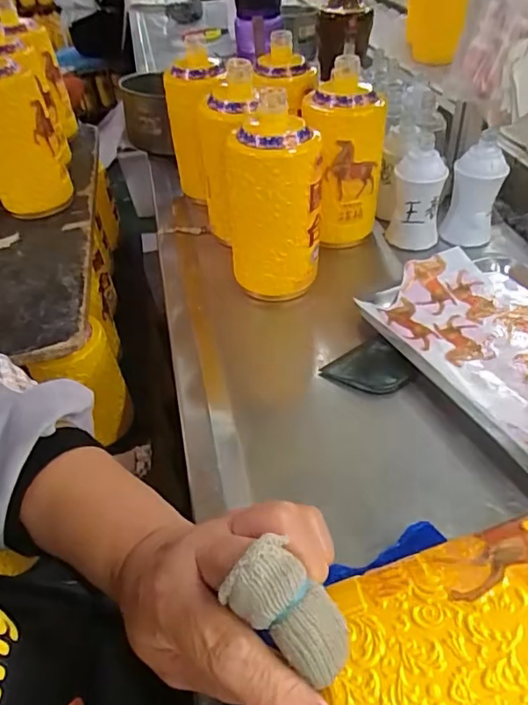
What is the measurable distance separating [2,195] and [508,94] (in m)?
0.583

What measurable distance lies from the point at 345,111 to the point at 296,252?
0.146m

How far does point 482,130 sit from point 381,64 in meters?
0.298

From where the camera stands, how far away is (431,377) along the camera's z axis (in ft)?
1.438

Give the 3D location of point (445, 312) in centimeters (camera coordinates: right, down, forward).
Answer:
(17.9, -3.9, 51.8)

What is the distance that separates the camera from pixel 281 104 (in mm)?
451

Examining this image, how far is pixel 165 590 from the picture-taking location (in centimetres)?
20.4

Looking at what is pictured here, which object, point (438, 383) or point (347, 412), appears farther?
point (347, 412)

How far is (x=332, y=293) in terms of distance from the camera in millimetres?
611

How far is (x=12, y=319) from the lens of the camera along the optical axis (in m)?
0.511

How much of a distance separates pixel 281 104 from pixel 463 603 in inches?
15.91

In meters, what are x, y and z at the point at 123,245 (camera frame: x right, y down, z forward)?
(-0.302, -0.229, 1.125)

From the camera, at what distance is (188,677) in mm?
213

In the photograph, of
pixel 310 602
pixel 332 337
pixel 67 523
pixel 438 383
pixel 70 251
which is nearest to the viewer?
pixel 310 602

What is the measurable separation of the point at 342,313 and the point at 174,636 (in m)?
0.476

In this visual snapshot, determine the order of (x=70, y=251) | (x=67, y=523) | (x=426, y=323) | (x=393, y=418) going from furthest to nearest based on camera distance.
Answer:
(x=393, y=418) > (x=70, y=251) > (x=426, y=323) > (x=67, y=523)

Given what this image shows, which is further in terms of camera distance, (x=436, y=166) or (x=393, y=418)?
(x=393, y=418)

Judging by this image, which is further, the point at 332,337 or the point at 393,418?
the point at 393,418

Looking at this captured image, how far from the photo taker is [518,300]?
525 millimetres

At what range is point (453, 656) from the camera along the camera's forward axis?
18.1 centimetres

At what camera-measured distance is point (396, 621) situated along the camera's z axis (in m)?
0.194

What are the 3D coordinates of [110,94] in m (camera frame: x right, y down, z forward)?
(-0.693, -1.158, 2.381)

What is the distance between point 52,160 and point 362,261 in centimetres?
38.6
